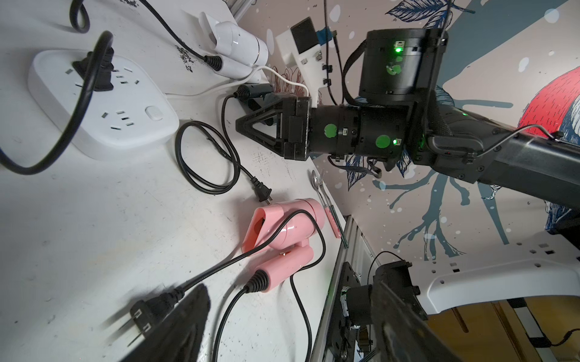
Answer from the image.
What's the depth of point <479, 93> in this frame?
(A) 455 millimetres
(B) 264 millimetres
A
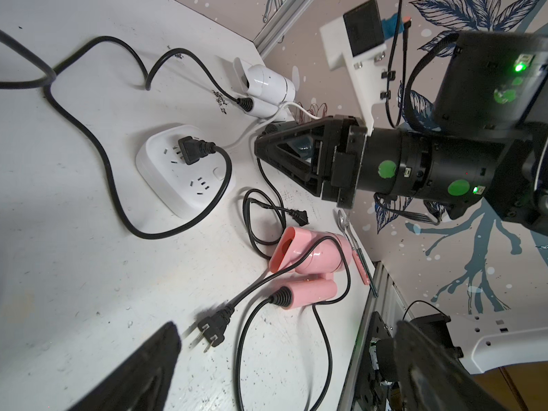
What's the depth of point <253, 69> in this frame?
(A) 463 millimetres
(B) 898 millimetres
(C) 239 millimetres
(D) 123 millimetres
A
